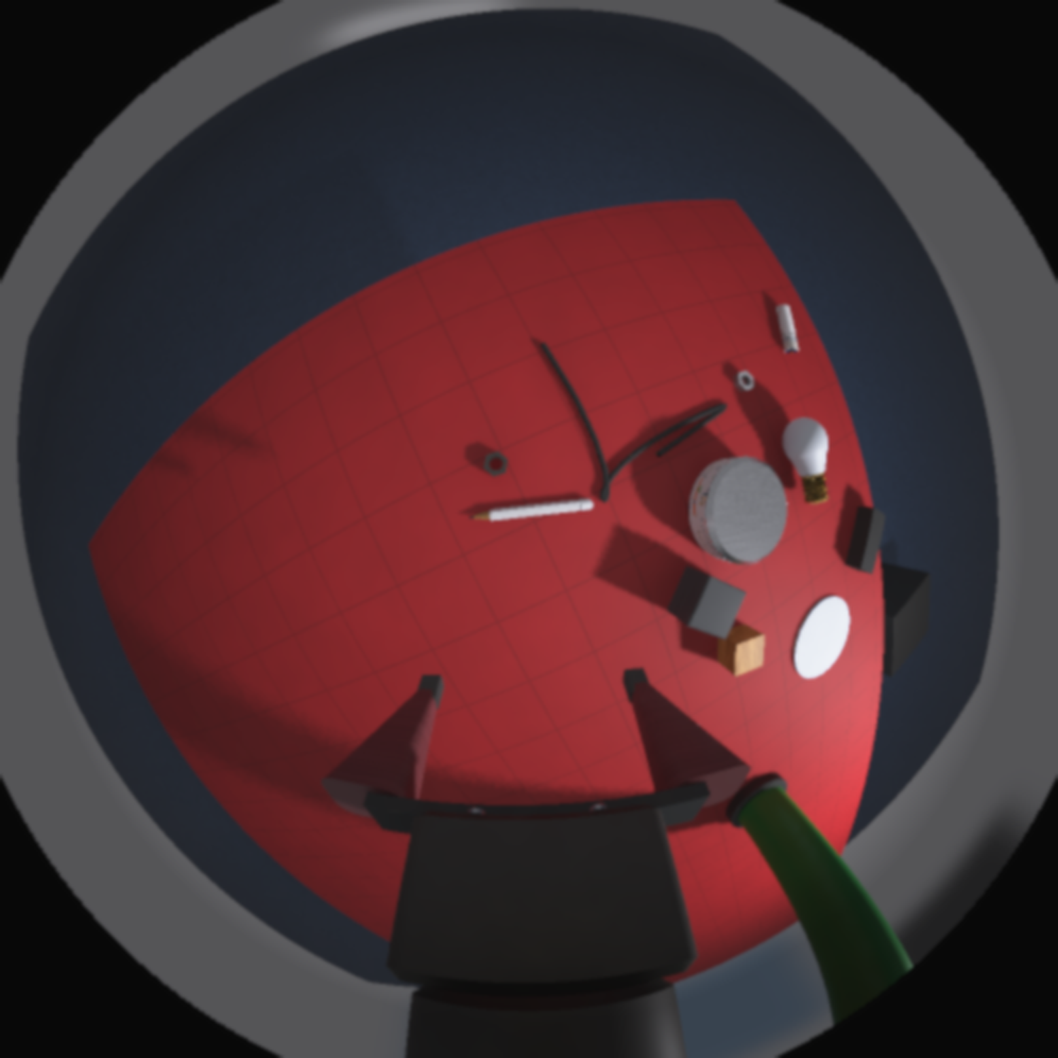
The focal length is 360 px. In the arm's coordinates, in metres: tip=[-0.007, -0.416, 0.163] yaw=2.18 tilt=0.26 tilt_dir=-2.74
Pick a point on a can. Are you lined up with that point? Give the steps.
Can: at (737, 511)
Going straight down, the gripper lands at: (521, 602)
Error right in the image ≈ 0.162 m
Error up in the image ≈ 0.068 m
Image right, in the arm's axes = (cos(yaw), sin(yaw)) = (cos(2.18), sin(2.18)) = (-0.572, 0.820)
Image up, in the arm's axes = (-sin(yaw), cos(yaw)) = (-0.820, -0.572)
Move = error right × image right + error up × image up = 0.162 × (-0.572, 0.820) + 0.068 × (-0.820, -0.572) = (-0.148, 0.094) m
Goal = tip + move = (-0.007, -0.416) + (-0.148, 0.094) = (-0.155, -0.322) m
Distance to move = √((-0.148)² + 0.094²) = 0.175 m
Lined up (within 0.02 m)? 0.175 ≥ 0.02, so no
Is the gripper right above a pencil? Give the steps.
Pencil: at (535, 511)
Going straight down, the gripper lands at: (521, 602)
Error right in the image ≈ 0.011 m
Error up in the image ≈ 0.069 m
Image right, in the arm's axes = (cos(yaw), sin(yaw)) = (cos(2.18), sin(2.18)) = (-0.572, 0.820)
Image up, in the arm's axes = (-sin(yaw), cos(yaw)) = (-0.820, -0.572)
Move = error right × image right + error up × image up = 0.011 × (-0.572, 0.820) + 0.069 × (-0.820, -0.572) = (-0.063, -0.030) m
Goal = tip + move = (-0.007, -0.416) + (-0.063, -0.030) = (-0.070, -0.446) m
Distance to move = √((-0.063)² + (-0.030)²) = 0.070 m
Lined up (within 0.02 m)? 0.070 ≥ 0.02, so no
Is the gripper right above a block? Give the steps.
Block: at (705, 603)
Going straight down, the gripper lands at: (521, 602)
Error right in the image ≈ 0.132 m
Error up in the image ≈ 0.001 m
Image right, in the arm's axes = (cos(yaw), sin(yaw)) = (cos(2.18), sin(2.18)) = (-0.572, 0.820)
Image up, in the arm's axes = (-sin(yaw), cos(yaw)) = (-0.820, -0.572)
Move = error right × image right + error up × image up = 0.132 × (-0.572, 0.820) + 0.001 × (-0.820, -0.572) = (-0.076, 0.108) m
Goal = tip + move = (-0.007, -0.416) + (-0.076, 0.108) = (-0.083, -0.308) m
Distance to move = √((-0.076)² + 0.108²) = 0.132 m
Lined up (within 0.02 m)? 0.132 ≥ 0.02, so no
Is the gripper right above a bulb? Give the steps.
Bulb: at (807, 456)
Going straight down, the gripper lands at: (521, 602)
Error right in the image ≈ 0.244 m
Error up in the image ≈ 0.114 m
Image right, in the arm's axes = (cos(yaw), sin(yaw)) = (cos(2.18), sin(2.18)) = (-0.572, 0.820)
Image up, in the arm's axes = (-sin(yaw), cos(yaw)) = (-0.820, -0.572)
Move = error right × image right + error up × image up = 0.244 × (-0.572, 0.820) + 0.114 × (-0.820, -0.572) = (-0.233, 0.135) m
Goal = tip + move = (-0.007, -0.416) + (-0.233, 0.135) = (-0.240, -0.281) m
Distance to move = √((-0.233)² + 0.135²) = 0.269 m
Lined up (within 0.02 m)? 0.269 ≥ 0.02, so no
